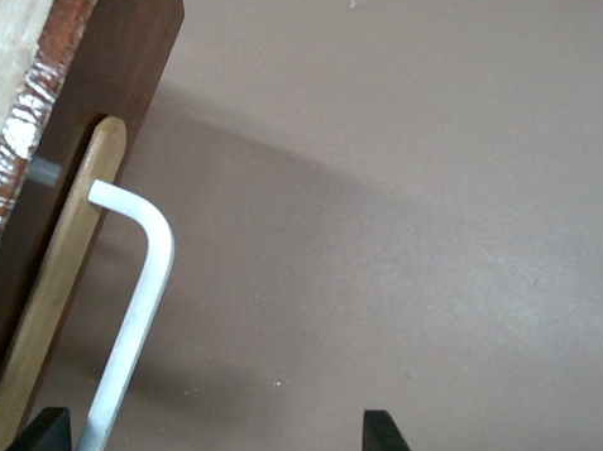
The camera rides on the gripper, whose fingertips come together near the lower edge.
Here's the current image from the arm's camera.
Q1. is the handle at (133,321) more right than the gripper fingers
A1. No

